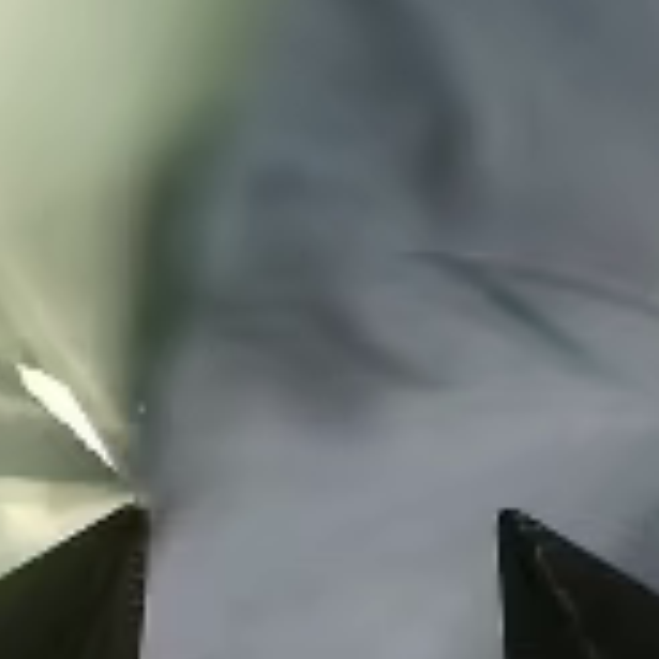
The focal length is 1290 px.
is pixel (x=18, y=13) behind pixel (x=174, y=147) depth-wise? no
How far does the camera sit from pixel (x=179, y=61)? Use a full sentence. From the viewpoint of this photo, pixel (x=179, y=61) is 14.6 cm away.
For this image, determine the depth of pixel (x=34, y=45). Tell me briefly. Pixel (x=34, y=45) lies at roughly 13.5 cm from the camera.
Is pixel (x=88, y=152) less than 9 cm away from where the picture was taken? no
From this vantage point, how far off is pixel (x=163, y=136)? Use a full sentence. The distance between the camera and pixel (x=163, y=136) comes out to 15.2 cm.
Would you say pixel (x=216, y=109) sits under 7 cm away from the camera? no
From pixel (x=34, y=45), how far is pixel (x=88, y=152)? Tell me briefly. Going straight from pixel (x=34, y=45) to pixel (x=88, y=152) covers 1.6 cm.
